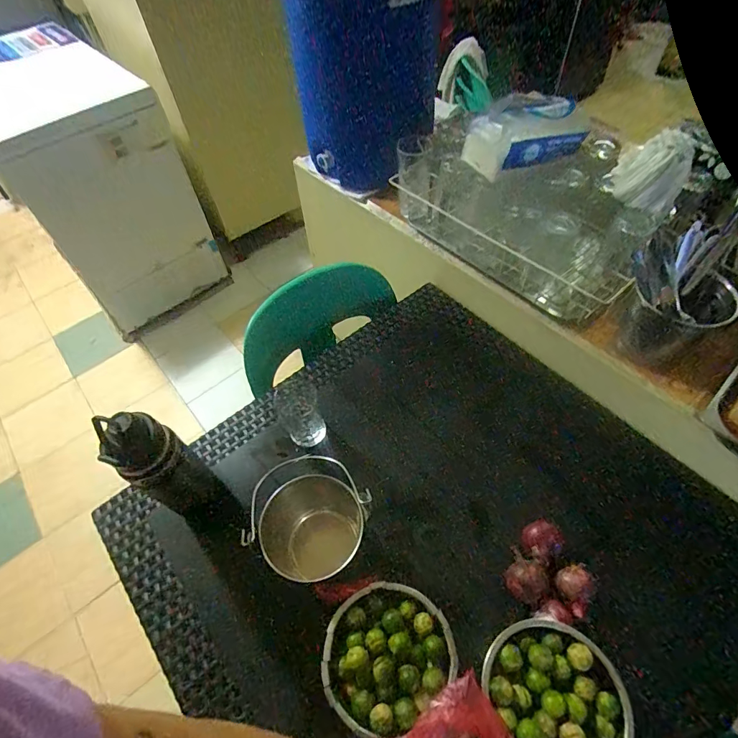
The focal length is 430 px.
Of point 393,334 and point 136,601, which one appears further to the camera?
point 393,334

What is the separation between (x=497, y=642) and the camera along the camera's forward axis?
51.2 cm

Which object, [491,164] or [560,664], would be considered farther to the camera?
[491,164]

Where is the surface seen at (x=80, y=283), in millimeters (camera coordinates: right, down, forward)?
(-1558, -459, 2307)

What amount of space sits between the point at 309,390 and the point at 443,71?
46.13 inches

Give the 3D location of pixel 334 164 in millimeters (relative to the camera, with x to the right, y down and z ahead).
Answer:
(-86, -503, 1051)

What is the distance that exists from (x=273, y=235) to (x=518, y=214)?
65.01 inches

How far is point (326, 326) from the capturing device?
0.957 metres

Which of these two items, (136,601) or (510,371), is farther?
(510,371)

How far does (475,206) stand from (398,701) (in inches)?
30.32

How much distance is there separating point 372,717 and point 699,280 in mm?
755

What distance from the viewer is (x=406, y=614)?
1.783ft

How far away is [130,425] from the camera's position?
479mm

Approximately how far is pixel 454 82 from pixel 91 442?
2042mm

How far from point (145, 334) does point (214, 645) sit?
1718mm

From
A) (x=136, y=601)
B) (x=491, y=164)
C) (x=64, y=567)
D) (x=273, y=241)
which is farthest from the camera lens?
(x=273, y=241)

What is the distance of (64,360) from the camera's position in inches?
79.22

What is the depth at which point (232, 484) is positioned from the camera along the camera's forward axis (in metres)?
0.754

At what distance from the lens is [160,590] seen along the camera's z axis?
63.9 centimetres

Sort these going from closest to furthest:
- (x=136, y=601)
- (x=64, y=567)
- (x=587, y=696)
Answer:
(x=587, y=696) < (x=136, y=601) < (x=64, y=567)

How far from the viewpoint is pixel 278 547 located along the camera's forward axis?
2.221 ft

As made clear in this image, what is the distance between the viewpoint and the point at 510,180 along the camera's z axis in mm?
726

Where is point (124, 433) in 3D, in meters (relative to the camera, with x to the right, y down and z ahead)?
(-0.274, 0.073, 0.480)
